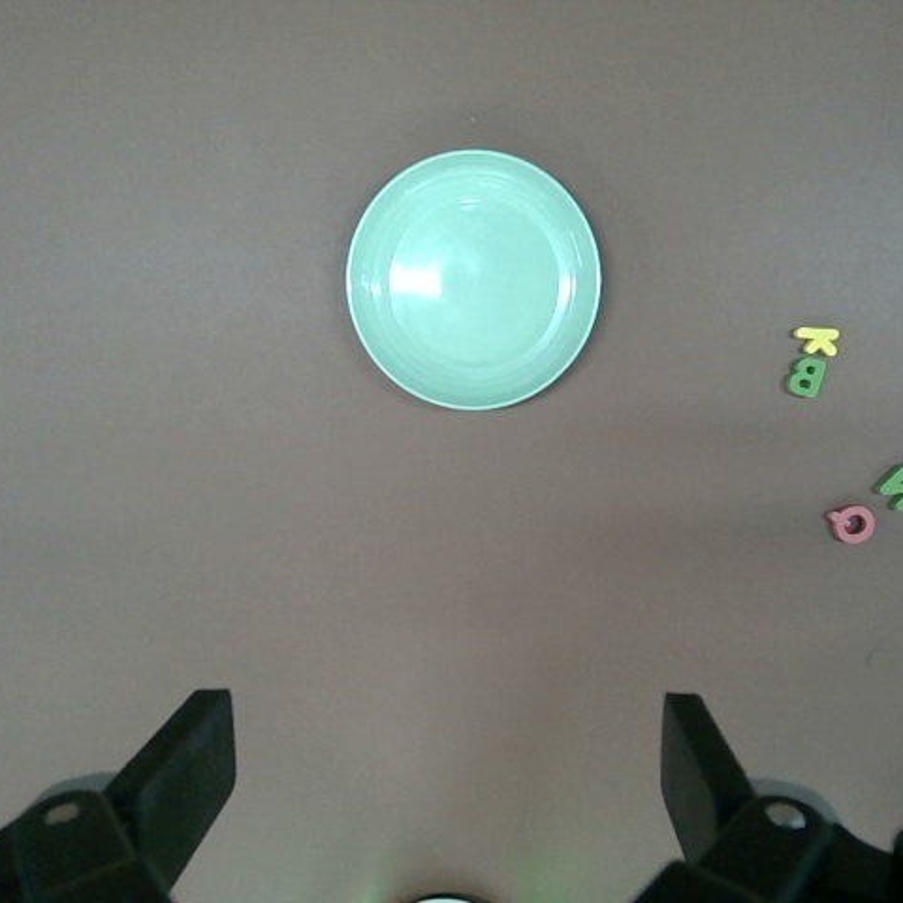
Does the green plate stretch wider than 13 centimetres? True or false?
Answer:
true
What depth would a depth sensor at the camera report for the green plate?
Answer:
around 58.8 centimetres
